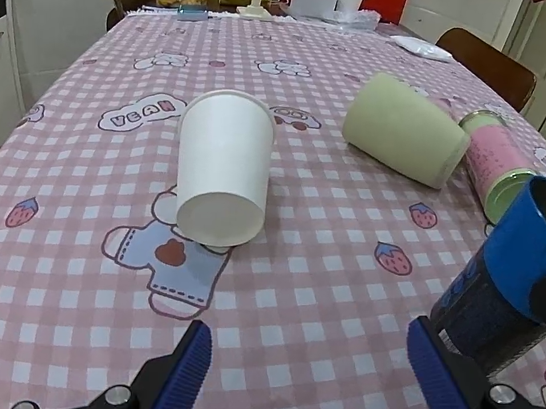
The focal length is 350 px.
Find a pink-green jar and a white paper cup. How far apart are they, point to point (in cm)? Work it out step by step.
Pink-green jar: at (496, 161), depth: about 28.9 cm
White paper cup: at (221, 178), depth: about 18.7 cm
Offset across the image: about 22.5 cm
Depth offset = 28.9 - 18.7 = 10.2 cm
Total distance = sqrt(offset across the image^2 + depth offset^2) = sqrt(22.5^2 + 10.2^2) = 24.7 cm
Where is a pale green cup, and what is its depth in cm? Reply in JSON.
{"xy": [405, 138], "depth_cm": 28.3}
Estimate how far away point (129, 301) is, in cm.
17.8
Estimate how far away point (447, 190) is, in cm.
32.9
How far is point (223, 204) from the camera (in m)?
0.189
